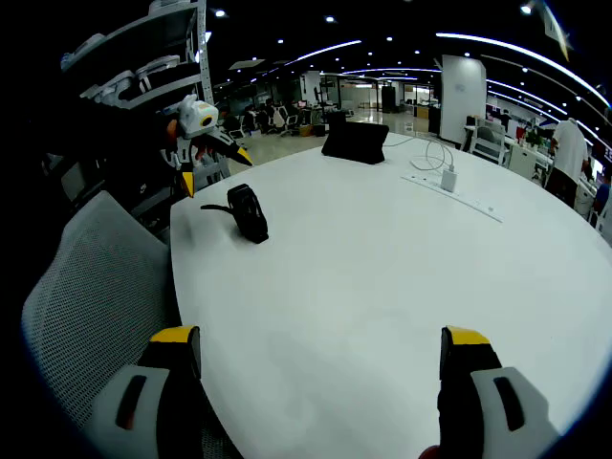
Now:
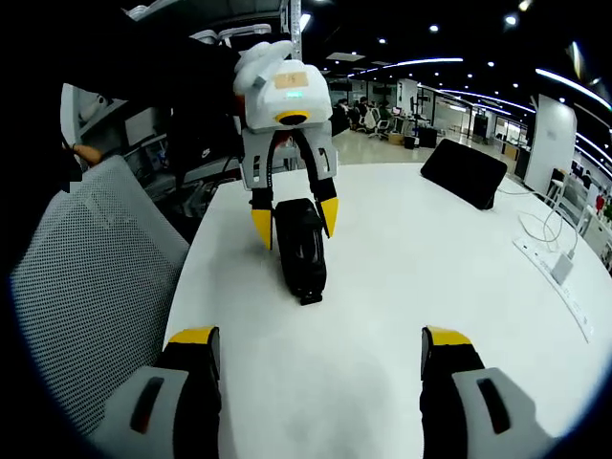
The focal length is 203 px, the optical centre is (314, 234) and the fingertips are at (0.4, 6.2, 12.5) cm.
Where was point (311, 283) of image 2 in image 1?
[259, 230]
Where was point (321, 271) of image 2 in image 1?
[263, 220]
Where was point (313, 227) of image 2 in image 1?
[252, 195]
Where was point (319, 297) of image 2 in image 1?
[267, 235]
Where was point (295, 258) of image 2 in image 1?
[246, 213]
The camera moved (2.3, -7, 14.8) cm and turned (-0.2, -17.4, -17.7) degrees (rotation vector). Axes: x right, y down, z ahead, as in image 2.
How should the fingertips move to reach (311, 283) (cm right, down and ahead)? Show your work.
Same point in image 1: (259, 230)
Lens distortion: small
Corrected for the turn = (259, 230) rotated by (0.2, 17.4, 17.7) degrees = (325, 223)
Shift in y = 223 − 283 = -60 px
Pixels from centre = 223 − 234 = -11 px
Depth = (focal length × move down − pixels from centre × move ahead) ÷ shift = (203 × (-7) − (-11) × 14.8) ÷ (-60) = (-1421 − (-162.8)) ÷ (-60) = -1258.2 ÷ (-60) = 21.0 cm
Right of the camera = (x − centre x) × depth ÷ focal length = (311 − 314) × 21.0 ÷ 203 = -0.3 cm
Down from the camera = (y − centre y) × depth ÷ focal length = (283 − 234) × 21.0 ÷ 203 = 5.1 cm
From the fingertips = (right, down, depth) − fingertips = (-0.3, 5.1, 21.0) − (0.4, 6.2, 12.5) = (-0.7, -1.1, 8.5) cm
If I closed now, would that point be between the fingertips? no
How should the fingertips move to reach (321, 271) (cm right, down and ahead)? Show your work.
Same point in image 1: (263, 220)
Lens distortion: small
Corrected for the turn = (263, 220) rotated by (0.2, 17.4, 17.7) degrees = (331, 215)
Shift in y = 215 − 271 = -56 px
Pixels from centre = 215 − 234 = -19 px
Depth = (focal length × move down − pixels from centre × move ahead) ÷ shift = (203 × (-7) − (-19) × 14.8) ÷ (-56) = (-1421 − (-281.2)) ÷ (-56) = -1139.8 ÷ (-56) = 20.4 cm
Right of the camera = (x − centre x) × depth ÷ focal length = (321 − 314) × 20.4 ÷ 203 = 0.7 cm
Down from the camera = (y − centre y) × depth ÷ focal length = (271 − 234) × 20.4 ÷ 203 = 3.7 cm
From the fingertips = (right, down, depth) − fingertips = (0.7, 3.7, 20.4) − (0.4, 6.2, 12.5) = (0.3, -2.5, 7.9) cm
If I closed now, would that point be between the fingertips? no
